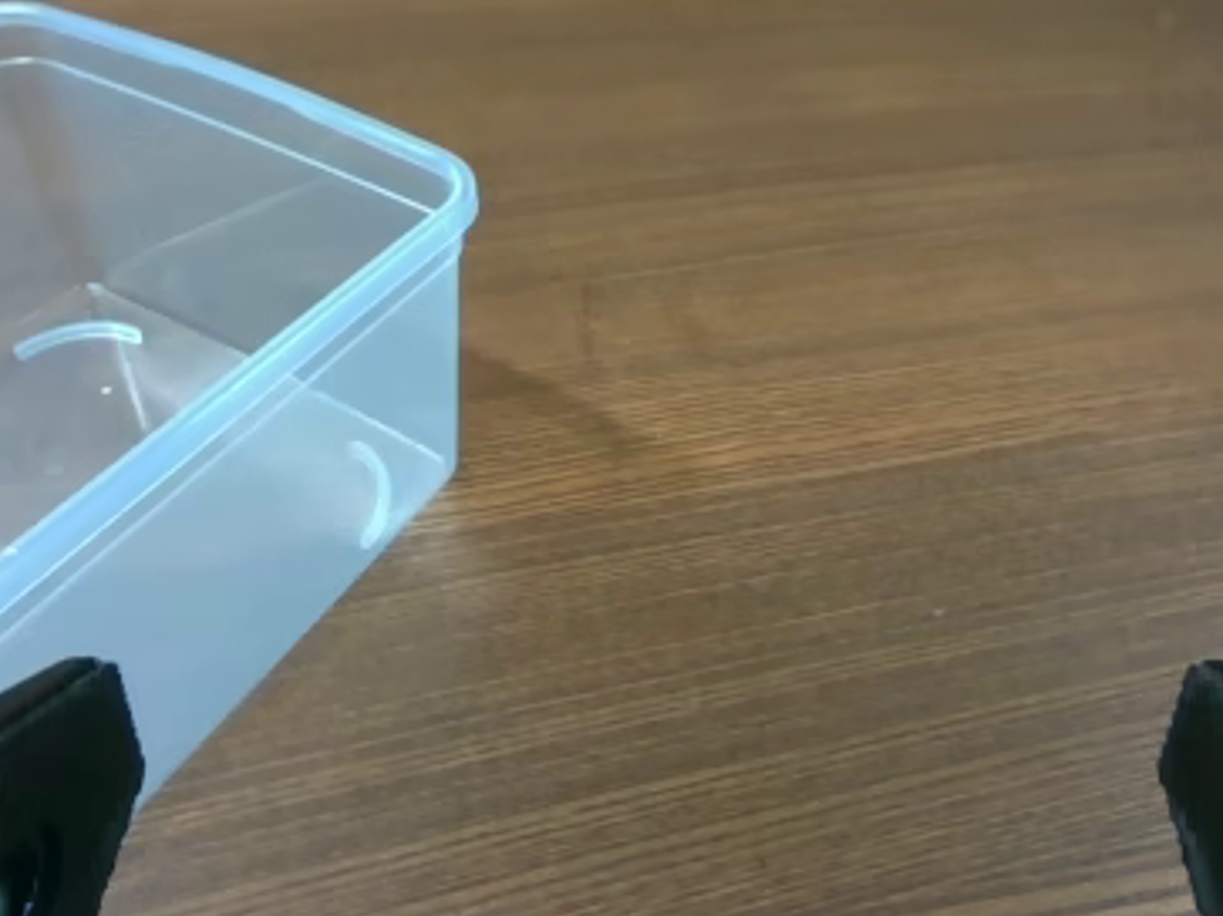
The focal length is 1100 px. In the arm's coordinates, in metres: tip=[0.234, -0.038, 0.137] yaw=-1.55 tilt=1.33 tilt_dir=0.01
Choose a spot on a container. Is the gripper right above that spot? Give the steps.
Container: at (18, 277)
Going straight down, the gripper lands: below the picture
Offset right in the picture ≈ -0.205 m
Offset up in the picture ≈ 0.231 m
Picture right, in the arm's axes = (cos(yaw), sin(yaw)) = (cos(-1.55), sin(-1.55)) = (0.021, -1.000)
Picture up, in the arm's axes = (-sin(yaw), cos(yaw)) = (1.000, 0.021)
Move = offset right · picture right + offset up · picture up = -0.205 · (0.021, -1.000) + 0.231 · (1.000, 0.021) = (0.227, 0.210) m
Target = tip + move = (0.234, -0.038) + (0.227, 0.210) = (0.461, 0.172) m
Distance to move = √(0.227² + 0.210²) = 0.309 m
Lined up (within 0.02 m)? 0.309 ≥ 0.02, so no
